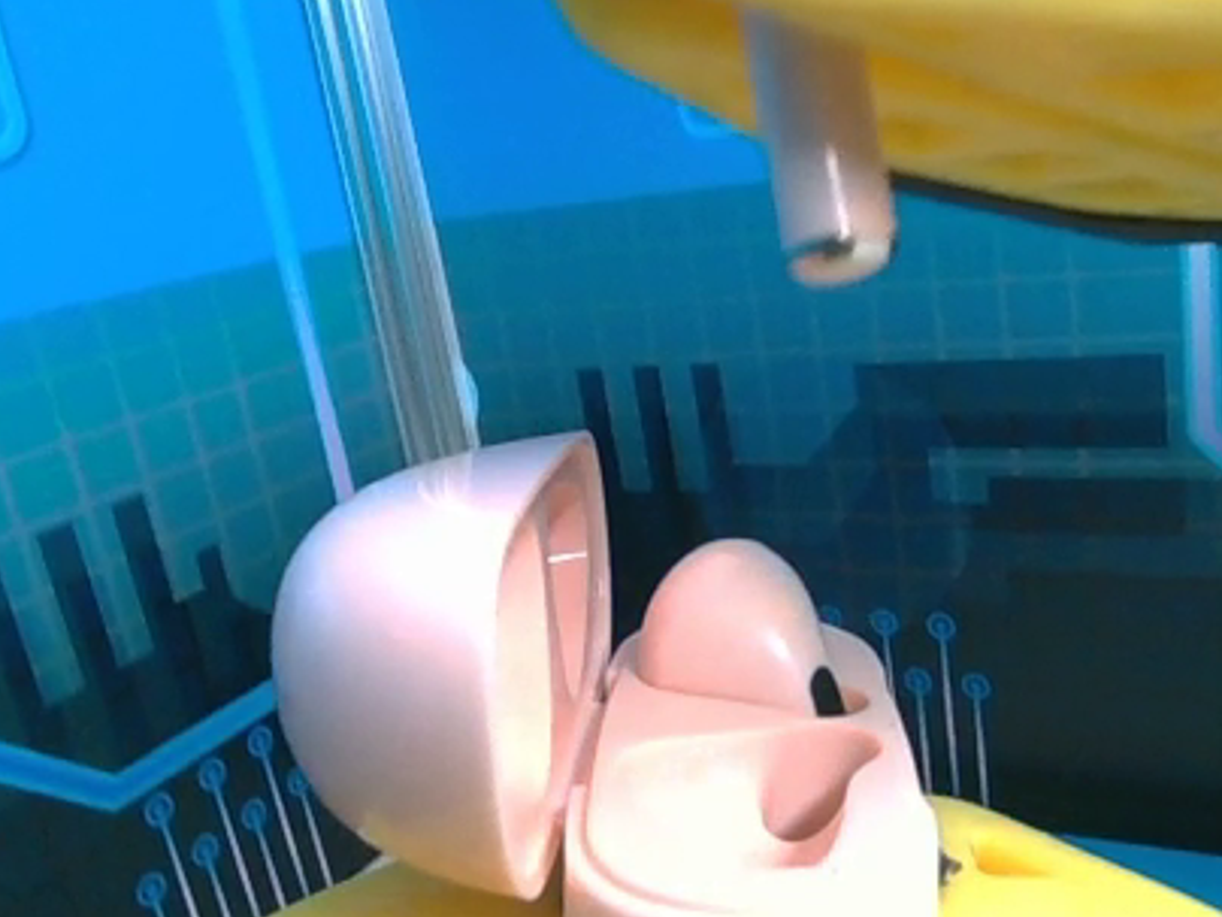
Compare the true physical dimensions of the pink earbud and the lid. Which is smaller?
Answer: The pink earbud
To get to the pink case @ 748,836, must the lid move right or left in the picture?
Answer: Right
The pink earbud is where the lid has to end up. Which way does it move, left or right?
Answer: Right
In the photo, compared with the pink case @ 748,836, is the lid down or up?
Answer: Up
